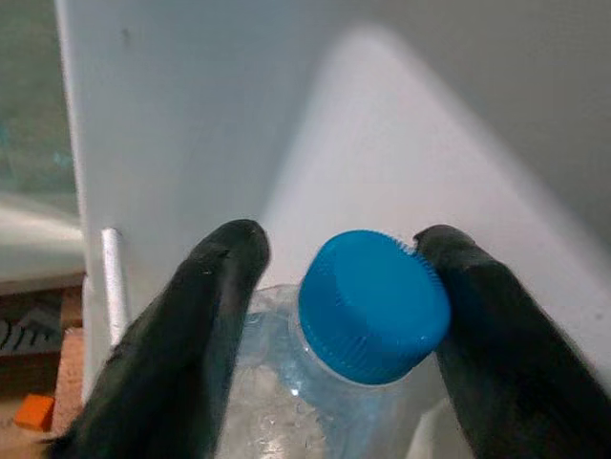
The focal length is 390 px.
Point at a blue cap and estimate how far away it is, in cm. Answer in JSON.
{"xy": [374, 306], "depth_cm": 7.4}
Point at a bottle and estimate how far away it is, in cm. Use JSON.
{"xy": [326, 384], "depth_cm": 9.2}
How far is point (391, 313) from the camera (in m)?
0.074
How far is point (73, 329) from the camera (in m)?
0.358
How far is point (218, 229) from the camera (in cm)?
9.5
